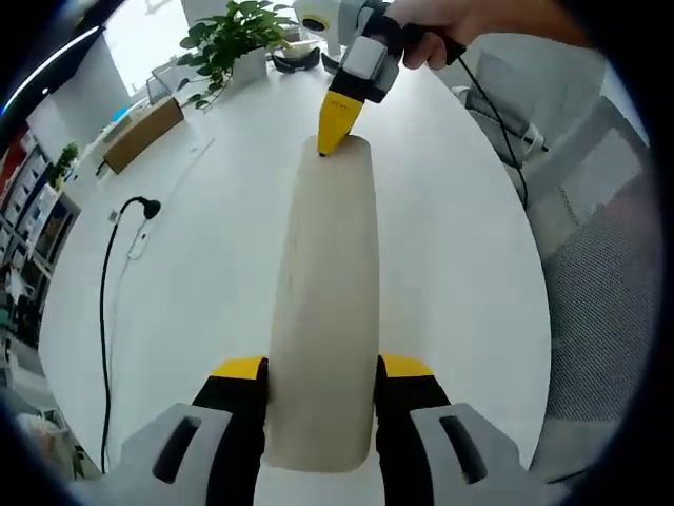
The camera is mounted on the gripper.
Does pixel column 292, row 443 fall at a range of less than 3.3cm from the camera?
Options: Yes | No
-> No
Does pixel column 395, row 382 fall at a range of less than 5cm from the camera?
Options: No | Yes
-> No
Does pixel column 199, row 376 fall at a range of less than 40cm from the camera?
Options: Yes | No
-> Yes
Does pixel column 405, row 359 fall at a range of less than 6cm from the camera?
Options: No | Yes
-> No
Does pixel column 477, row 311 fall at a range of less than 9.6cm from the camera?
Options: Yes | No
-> No
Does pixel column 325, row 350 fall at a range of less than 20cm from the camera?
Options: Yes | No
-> Yes
